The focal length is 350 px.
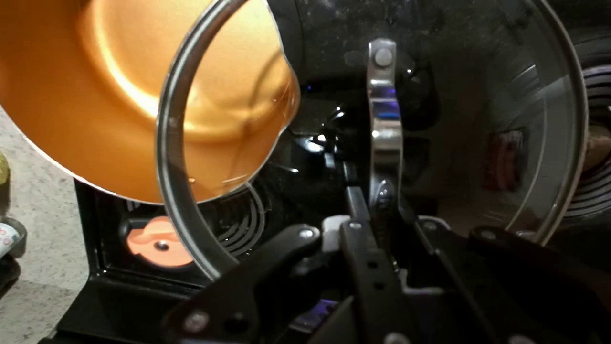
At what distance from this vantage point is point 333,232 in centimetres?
13.0

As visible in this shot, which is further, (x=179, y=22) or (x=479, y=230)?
(x=179, y=22)

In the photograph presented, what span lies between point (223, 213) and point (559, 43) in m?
0.397

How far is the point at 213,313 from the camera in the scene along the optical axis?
0.085 m

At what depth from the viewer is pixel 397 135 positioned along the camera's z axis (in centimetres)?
14.6

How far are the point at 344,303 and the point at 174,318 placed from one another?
0.042 metres

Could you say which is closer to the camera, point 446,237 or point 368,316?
point 368,316

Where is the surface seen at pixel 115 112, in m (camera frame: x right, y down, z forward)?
(-0.206, -0.064, 0.374)

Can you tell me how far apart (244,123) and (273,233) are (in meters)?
0.170

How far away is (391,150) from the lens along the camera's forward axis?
0.147 meters

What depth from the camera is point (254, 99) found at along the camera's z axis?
0.387 metres

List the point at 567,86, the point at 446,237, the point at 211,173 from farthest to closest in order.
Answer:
the point at 211,173
the point at 567,86
the point at 446,237

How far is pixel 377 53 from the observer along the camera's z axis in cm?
16.0

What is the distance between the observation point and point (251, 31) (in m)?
0.353

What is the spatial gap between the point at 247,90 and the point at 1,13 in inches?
8.09

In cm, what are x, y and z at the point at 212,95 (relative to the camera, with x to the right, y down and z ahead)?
(-10.6, -8.6, 38.7)

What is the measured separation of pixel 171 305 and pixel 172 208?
435 millimetres

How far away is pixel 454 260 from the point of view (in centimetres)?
9.9

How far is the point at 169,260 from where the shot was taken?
31.8 cm

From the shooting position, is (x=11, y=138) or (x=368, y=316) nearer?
(x=368, y=316)

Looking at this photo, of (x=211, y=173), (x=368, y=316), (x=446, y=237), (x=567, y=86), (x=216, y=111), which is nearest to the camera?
(x=368, y=316)

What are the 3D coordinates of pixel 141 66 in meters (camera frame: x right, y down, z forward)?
(-0.178, -0.113, 0.374)

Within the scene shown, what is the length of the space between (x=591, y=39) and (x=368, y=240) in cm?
35.5
